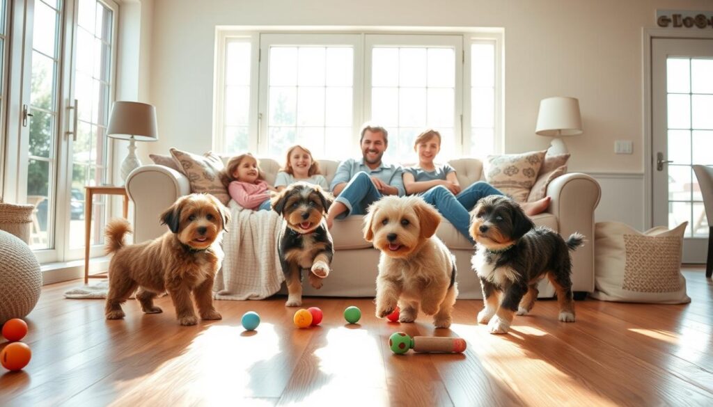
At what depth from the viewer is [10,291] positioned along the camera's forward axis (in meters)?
2.16

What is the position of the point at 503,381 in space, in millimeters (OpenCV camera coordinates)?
(458, 557, 1546)

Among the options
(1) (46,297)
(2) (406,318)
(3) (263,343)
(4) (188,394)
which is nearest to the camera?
(4) (188,394)

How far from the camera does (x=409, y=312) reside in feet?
8.21

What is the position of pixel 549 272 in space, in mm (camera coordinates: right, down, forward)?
(1001, 358, 2572)

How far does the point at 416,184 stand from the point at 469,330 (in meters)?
1.73

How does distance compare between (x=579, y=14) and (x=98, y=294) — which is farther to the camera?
(x=579, y=14)

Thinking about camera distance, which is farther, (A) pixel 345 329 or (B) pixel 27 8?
(B) pixel 27 8

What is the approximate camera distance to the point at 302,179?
4012mm

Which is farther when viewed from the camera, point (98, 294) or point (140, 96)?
point (140, 96)

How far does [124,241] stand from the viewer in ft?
8.54

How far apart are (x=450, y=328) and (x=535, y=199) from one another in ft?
5.60

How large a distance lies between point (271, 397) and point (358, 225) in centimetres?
200

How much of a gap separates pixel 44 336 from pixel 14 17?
2.68m

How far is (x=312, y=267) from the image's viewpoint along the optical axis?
2703 mm

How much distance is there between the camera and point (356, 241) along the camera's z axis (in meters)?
3.32

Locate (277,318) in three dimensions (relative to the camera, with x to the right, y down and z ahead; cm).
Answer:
(-41, 60, 258)

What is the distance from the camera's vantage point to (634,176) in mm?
5453

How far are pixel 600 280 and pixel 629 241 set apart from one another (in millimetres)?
326

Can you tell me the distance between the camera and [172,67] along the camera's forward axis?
544 cm

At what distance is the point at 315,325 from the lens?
7.83 ft

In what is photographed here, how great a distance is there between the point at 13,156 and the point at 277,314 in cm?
243

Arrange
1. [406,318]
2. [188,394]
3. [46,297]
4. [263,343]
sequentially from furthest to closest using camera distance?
[46,297], [406,318], [263,343], [188,394]
